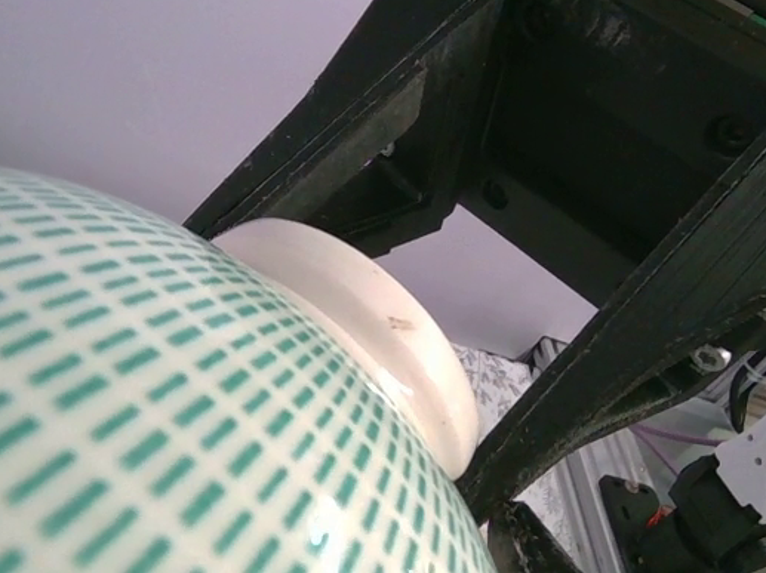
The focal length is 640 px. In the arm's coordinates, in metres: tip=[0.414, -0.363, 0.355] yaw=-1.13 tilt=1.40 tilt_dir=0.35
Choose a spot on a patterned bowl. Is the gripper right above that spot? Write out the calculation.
Patterned bowl: pixel (108, 470)
Going straight down, the gripper lands at: (426, 536)
Offset right in the image ≈ -0.041 m
Offset up in the image ≈ -0.027 m (measured in the arm's xy plane; from this camera angle, the point appears above the landing spot)
Image right, in the arm's axes = (cos(yaw), sin(yaw)) = (cos(-1.13), sin(-1.13)) = (0.427, -0.904)
Image up, in the arm's axes = (-sin(yaw), cos(yaw)) = (0.904, 0.427)
Move = offset right · image right + offset up · image up = -0.041 · (0.427, -0.904) + (-0.027) · (0.904, 0.427) = (-0.042, 0.026) m
New position = tip + move = (0.414, -0.363) + (-0.042, 0.026) = (0.372, -0.337) m
Distance to move = √((-0.042)² + 0.026²) = 0.049 m
Lined up (within 0.02 m)? 0.049 ≥ 0.02, so no
